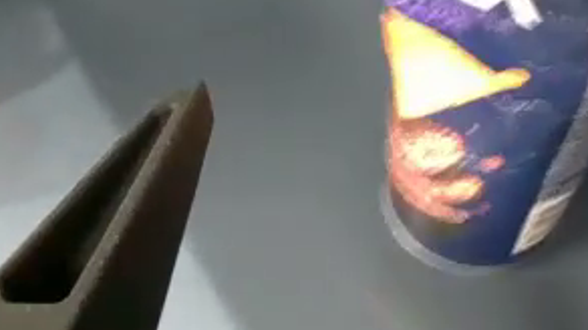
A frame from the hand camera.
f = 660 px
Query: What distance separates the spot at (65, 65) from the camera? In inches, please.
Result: approximately 13.0in
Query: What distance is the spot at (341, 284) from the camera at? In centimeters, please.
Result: approximately 25.3cm
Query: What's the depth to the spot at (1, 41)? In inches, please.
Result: approximately 13.5in
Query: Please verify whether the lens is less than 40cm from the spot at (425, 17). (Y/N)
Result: Y
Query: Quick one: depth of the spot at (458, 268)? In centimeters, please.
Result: approximately 24.6cm
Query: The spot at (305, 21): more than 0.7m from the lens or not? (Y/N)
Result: N
